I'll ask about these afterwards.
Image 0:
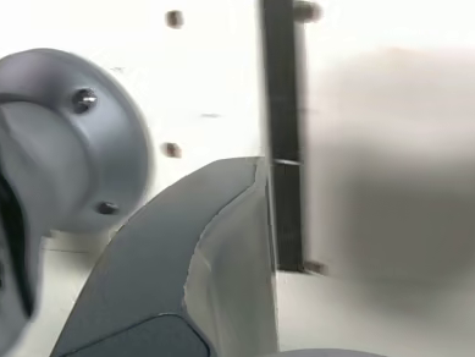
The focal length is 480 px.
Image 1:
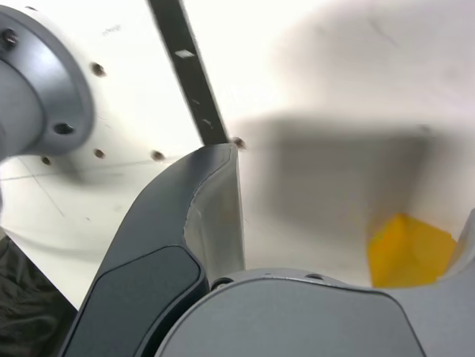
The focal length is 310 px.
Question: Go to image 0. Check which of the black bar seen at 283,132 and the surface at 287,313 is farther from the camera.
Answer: surface at 287,313

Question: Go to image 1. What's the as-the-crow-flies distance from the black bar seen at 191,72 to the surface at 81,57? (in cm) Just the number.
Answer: 7.4

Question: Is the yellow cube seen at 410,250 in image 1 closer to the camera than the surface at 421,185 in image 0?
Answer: Yes.

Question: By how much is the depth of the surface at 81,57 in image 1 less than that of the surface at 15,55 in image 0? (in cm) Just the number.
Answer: 5.5

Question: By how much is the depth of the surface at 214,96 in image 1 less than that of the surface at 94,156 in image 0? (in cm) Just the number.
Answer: 5.8

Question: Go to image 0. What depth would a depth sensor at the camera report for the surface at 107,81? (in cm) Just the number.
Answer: 24.6

